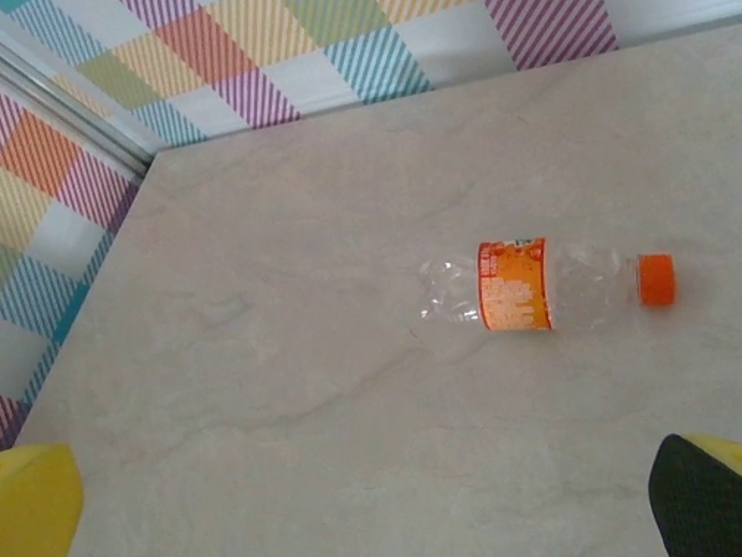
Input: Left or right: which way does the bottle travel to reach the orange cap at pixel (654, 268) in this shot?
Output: right
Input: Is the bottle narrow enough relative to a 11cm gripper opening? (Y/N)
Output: Y
